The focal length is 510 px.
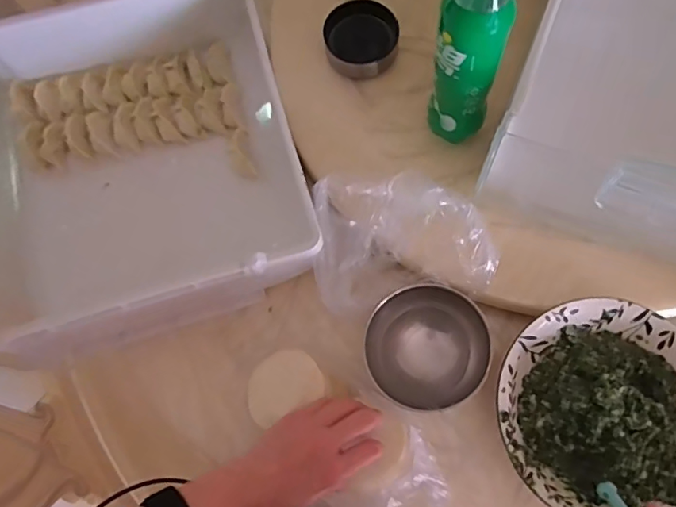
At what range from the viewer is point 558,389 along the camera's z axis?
0.456m

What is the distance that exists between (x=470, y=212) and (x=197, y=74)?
0.385 m

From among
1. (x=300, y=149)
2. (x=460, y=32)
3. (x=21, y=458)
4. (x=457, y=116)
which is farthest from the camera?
(x=21, y=458)

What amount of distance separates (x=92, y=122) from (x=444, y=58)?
0.420 meters

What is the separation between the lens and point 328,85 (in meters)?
0.609

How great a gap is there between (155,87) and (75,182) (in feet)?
0.482

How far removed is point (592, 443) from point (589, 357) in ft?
0.271

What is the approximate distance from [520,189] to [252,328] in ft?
1.069

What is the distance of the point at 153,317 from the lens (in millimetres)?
575

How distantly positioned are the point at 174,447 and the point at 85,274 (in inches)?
18.09

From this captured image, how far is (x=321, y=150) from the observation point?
58.4 cm

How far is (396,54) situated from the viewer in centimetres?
61.0

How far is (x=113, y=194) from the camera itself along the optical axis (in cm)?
62.8

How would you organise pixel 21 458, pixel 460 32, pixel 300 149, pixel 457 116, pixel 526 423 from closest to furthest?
1. pixel 460 32
2. pixel 526 423
3. pixel 457 116
4. pixel 300 149
5. pixel 21 458

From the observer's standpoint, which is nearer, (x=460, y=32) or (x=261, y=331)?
(x=460, y=32)

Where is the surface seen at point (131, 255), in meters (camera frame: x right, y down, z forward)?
(-0.223, 0.003, 0.588)

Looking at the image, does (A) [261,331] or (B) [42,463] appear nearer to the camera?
(A) [261,331]

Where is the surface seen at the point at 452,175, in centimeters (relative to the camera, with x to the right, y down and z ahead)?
(12.9, -8.5, 56.6)

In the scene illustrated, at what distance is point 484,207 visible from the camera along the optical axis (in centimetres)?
54.4

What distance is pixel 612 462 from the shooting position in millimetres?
439

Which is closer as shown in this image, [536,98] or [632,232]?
[632,232]

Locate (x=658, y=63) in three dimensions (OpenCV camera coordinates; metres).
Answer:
(0.365, -0.216, 0.568)

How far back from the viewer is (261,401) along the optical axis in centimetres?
48.2
